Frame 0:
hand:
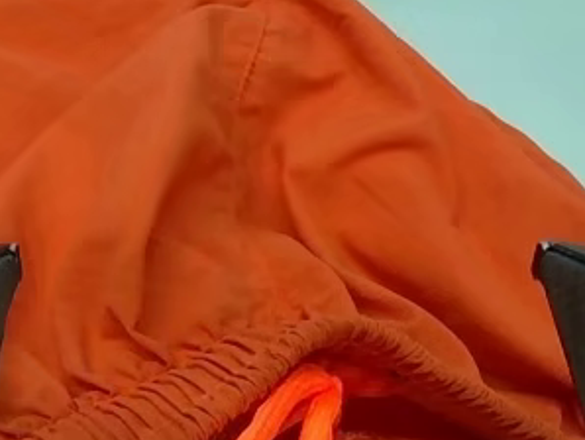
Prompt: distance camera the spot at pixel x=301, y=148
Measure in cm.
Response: 19.5 centimeters

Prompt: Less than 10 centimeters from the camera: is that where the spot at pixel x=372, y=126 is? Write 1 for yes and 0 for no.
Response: 0

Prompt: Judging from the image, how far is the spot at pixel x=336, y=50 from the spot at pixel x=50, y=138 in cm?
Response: 9.9 centimeters

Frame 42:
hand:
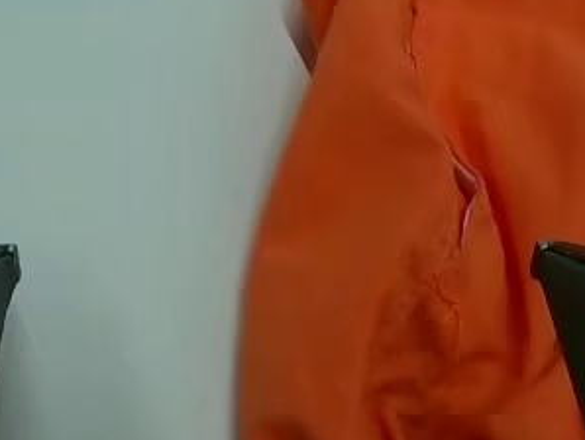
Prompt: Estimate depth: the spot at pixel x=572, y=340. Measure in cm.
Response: 9.9 centimeters

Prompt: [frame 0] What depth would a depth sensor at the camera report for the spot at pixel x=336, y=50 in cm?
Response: 22.8 centimeters

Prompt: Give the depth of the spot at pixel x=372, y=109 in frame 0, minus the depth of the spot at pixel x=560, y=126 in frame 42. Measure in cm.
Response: 4.5 centimeters

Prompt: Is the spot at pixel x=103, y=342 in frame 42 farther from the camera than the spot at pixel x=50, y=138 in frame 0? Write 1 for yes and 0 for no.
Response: 0

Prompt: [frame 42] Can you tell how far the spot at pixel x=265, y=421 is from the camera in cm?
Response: 12.0 centimeters

